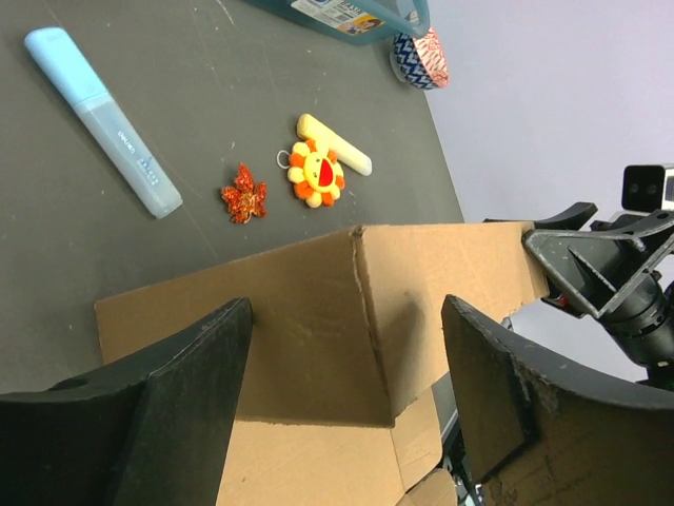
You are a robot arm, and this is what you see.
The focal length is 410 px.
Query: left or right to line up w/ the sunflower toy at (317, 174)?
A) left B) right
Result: A) left
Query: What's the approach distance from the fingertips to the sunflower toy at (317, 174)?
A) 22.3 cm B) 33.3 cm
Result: A) 22.3 cm
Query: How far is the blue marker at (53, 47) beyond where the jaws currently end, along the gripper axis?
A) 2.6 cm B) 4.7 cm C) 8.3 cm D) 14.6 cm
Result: D) 14.6 cm
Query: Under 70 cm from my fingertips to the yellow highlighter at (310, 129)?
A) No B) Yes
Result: B) Yes
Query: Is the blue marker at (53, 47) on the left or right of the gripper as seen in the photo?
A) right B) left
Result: B) left
